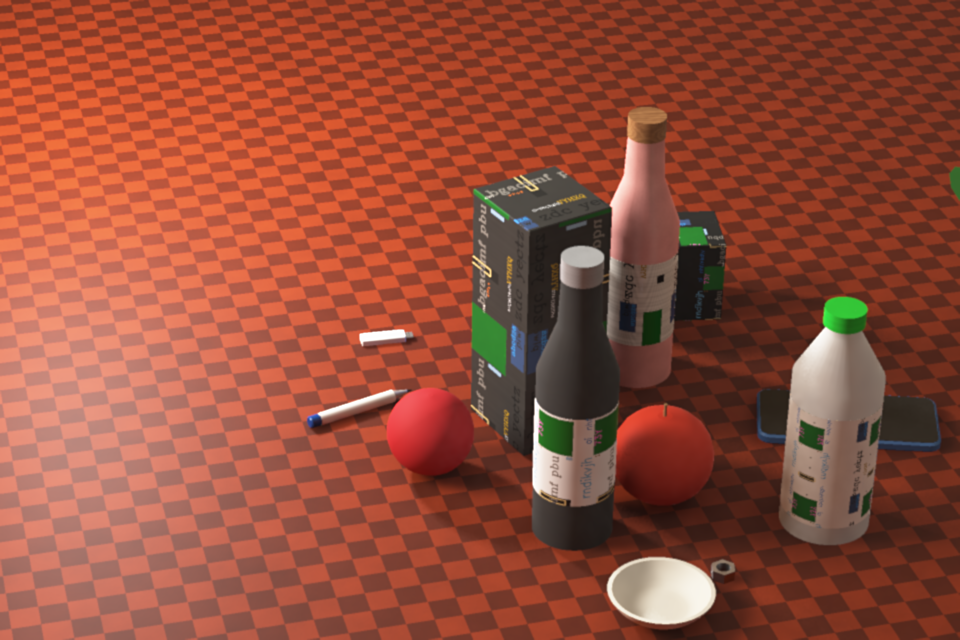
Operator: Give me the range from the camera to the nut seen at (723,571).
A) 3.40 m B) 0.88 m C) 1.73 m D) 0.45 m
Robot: C) 1.73 m
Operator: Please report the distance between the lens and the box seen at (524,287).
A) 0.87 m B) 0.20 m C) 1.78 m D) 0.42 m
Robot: C) 1.78 m
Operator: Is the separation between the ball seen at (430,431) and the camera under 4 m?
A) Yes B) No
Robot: A) Yes
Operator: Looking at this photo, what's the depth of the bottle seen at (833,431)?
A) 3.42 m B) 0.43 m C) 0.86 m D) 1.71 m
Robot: D) 1.71 m
